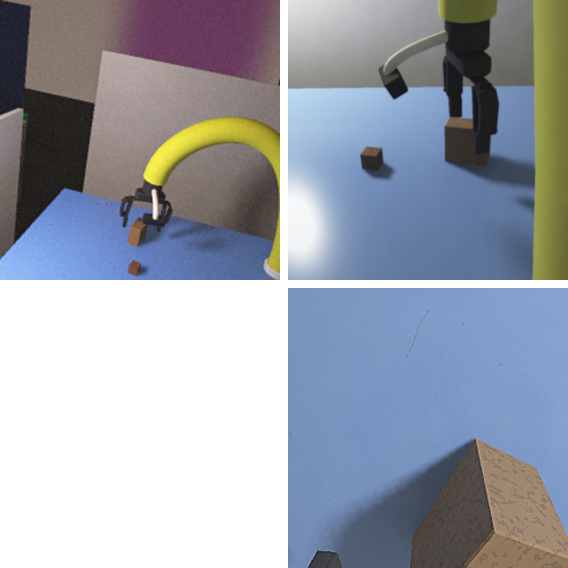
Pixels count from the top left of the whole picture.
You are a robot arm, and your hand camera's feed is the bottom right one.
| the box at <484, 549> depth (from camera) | 95 millimetres |
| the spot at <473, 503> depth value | 115 millimetres |
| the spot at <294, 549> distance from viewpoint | 182 millimetres |
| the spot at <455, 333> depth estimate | 129 millimetres |
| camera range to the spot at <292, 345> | 132 millimetres |
